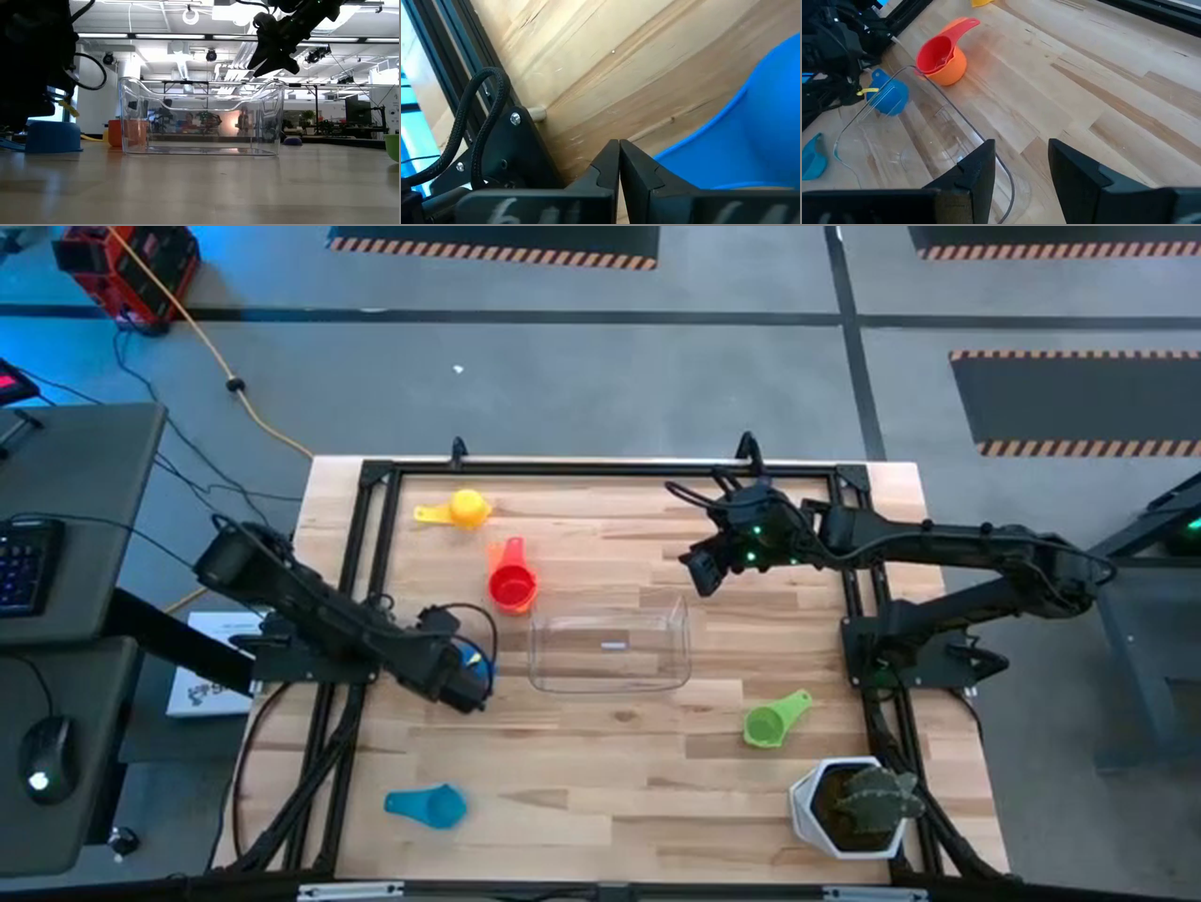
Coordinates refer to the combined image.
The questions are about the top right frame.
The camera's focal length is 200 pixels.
What's the lateral misalignment of the orange cup located at (952, 70) relative to the jaws, in cm?
Answer:
10.7 cm to the left.
Along the approach axis, how far is the orange cup located at (952, 70) ahead of the jaws, in cm?
Answer:
26.9 cm.
